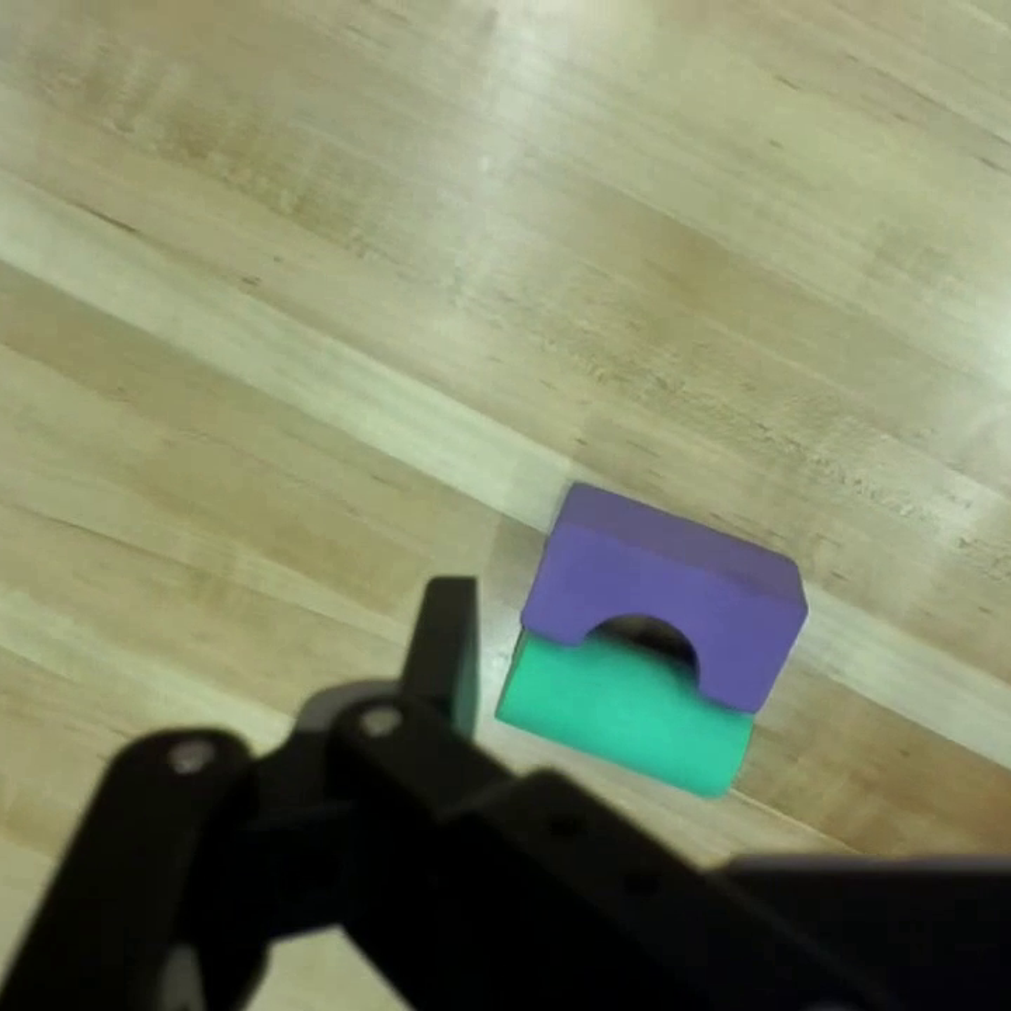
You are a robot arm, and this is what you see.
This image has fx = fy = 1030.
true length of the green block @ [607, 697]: 7.4 cm
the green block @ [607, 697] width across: 3.5 cm
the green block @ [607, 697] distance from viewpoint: 30.5 cm
